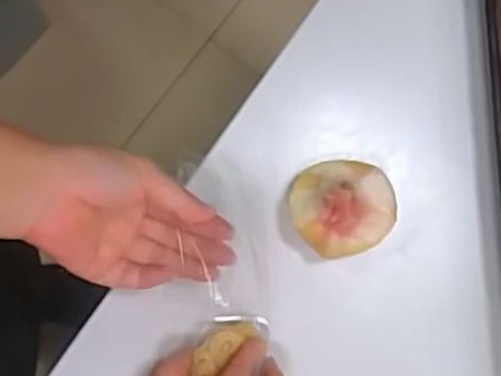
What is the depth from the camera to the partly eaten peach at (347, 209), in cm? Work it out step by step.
Edges: (283, 209), (397, 209)
Actual span parallel to the image plane ≈ 7.5 cm
Span in pixels = 397 − 283 = 114 px
Focal length ≈ 700 px
Distance from the camera = focal length × actual span / span in pixels = 700 × 7.5 / 114 = 46.1 cm
